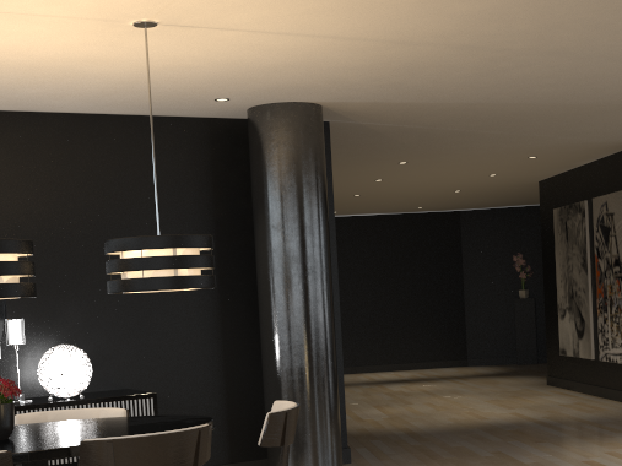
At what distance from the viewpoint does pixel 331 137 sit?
9643mm

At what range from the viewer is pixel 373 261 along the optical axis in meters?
18.8

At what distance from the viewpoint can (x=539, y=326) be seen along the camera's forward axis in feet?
61.2

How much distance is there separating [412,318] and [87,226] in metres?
11.7

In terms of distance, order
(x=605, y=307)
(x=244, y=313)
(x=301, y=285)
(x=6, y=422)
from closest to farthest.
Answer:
(x=6, y=422)
(x=301, y=285)
(x=244, y=313)
(x=605, y=307)

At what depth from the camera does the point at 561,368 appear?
45.4 ft

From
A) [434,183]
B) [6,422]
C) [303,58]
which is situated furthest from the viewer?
[434,183]

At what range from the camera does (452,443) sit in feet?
30.7

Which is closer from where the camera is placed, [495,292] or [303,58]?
[303,58]

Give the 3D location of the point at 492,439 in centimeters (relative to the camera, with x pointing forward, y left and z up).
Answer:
(944, -161, -183)

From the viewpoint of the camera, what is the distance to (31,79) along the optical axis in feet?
21.7

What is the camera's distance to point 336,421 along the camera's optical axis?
25.7ft

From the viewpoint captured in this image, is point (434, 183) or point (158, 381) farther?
point (434, 183)

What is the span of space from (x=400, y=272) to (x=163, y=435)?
14.5 metres

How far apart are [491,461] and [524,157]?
4544 millimetres

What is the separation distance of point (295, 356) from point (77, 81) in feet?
7.89

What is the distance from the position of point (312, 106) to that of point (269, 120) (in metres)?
0.33

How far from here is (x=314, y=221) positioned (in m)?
7.81

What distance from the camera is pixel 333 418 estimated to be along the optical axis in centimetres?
778

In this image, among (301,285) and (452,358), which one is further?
(452,358)

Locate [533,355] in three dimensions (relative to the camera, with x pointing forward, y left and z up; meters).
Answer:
(18.39, -3.81, -2.09)

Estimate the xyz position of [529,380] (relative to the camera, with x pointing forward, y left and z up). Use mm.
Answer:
(15239, -3111, -2100)

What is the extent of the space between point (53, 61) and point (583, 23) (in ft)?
9.59
